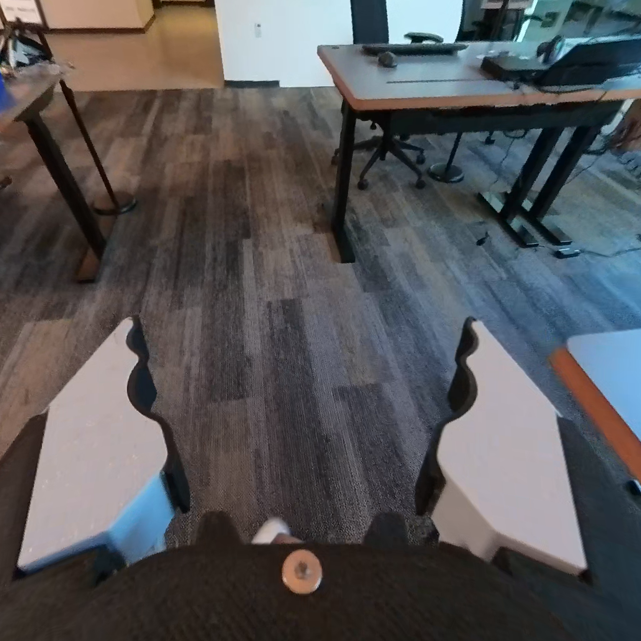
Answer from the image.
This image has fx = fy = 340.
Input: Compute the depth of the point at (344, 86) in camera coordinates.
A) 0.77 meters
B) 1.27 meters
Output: B)
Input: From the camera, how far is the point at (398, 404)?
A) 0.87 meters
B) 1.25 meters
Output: B)
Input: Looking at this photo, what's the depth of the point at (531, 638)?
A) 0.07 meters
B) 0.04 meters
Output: B)
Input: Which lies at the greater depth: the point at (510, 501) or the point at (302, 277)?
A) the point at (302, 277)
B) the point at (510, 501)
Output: A)
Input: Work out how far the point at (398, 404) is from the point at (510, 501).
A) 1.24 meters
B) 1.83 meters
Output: A)
